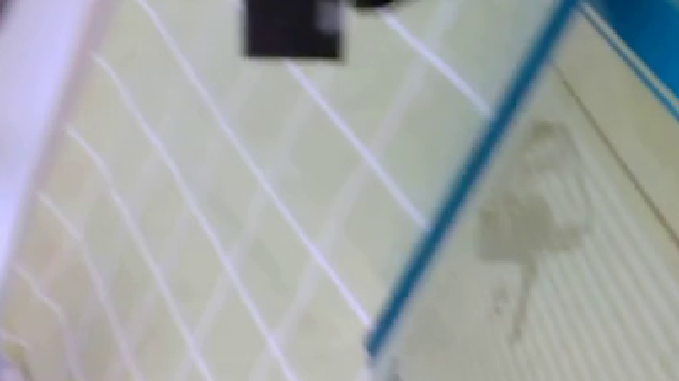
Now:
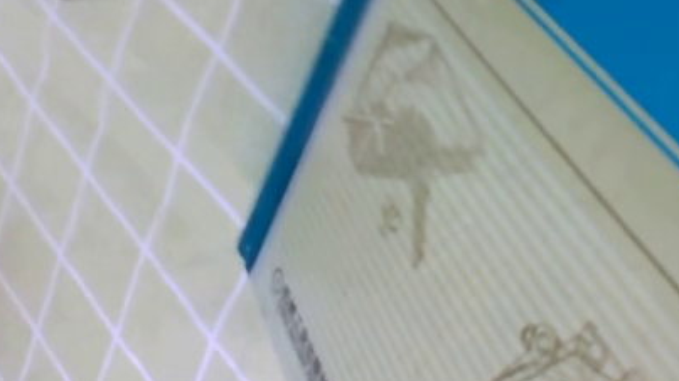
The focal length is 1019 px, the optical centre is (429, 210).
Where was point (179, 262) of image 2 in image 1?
[303, 359]
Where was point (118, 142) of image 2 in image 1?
[263, 240]
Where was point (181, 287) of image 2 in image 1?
out of view
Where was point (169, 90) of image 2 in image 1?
[318, 193]
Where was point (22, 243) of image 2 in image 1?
[157, 333]
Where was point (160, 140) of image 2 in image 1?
[303, 240]
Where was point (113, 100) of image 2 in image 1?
[265, 201]
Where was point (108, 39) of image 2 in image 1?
[269, 145]
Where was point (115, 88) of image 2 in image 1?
[268, 190]
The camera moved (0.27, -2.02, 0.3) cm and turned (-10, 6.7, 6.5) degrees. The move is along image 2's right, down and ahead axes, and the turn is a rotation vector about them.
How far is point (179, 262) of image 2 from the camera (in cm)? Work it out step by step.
In image 1: (303, 359)
Lens distortion: small
With the camera's turn undone = (303, 359) rotated by (10, -6.7, -6.5) degrees = (190, 202)
Shift in y = 202 − 262 = -60 px
Pixels from centre = 202 − 210 = -8 px
Depth = (focal length × move down − pixels from centre × move ahead) / shift = (1019 × (-2.02) − (-8) × 0.3) / (-60) = (-2058.38 − (-2.4)) / (-60) = -2055.98 / (-60) = 34.3 cm
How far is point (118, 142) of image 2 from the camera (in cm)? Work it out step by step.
In image 1: (263, 240)
Lens distortion: small
With the camera's turn undone = (263, 240) rotated by (10, -6.7, -6.5) degrees = (130, 86)
Shift in y = 86 − 142 = -56 px
Pixels from centre = 86 − 210 = -124 px
Depth = (focal length × move down − pixels from centre × move ahead) / shift = (1019 × (-2.02) − (-124) × 0.3) / (-56) = (-2058.38 − (-37.2)) / (-56) = -2021.18 / (-56) = 36.1 cm
